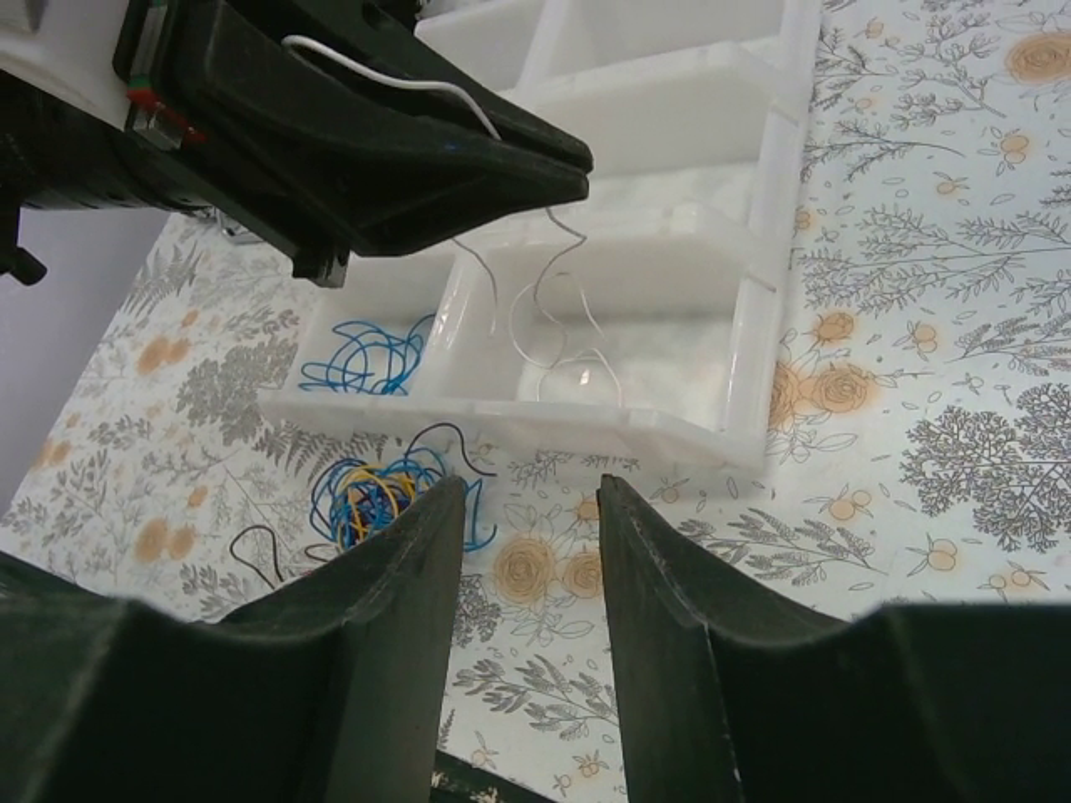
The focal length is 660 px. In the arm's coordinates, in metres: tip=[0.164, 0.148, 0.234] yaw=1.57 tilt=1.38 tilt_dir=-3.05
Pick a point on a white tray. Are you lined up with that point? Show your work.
White tray: at (686, 92)
Where the gripper would land if lowered straight down: (730, 636)
Offset right in the image ≈ 0.029 m, after correcting for the viewing angle (in raw pixels, the point is left of the landing spot)
Offset up in the image ≈ 0.310 m
Image right, in the arm's axes = (cos(yaw), sin(yaw)) = (cos(1.57), sin(1.57)) = (0.001, 1.000)
Image up, in the arm's axes = (-sin(yaw), cos(yaw)) = (-1.000, 0.001)
Move = offset right × image right + offset up × image up = 0.029 × (0.001, 1.000) + 0.310 × (-1.000, 0.001) = (-0.310, 0.029) m
New position = tip + move = (0.164, 0.148) + (-0.310, 0.029) = (-0.146, 0.177) m
Distance to move = √((-0.310)² + 0.029²) = 0.311 m
Lined up (within 0.02 m)? 0.311 ≥ 0.02, so no
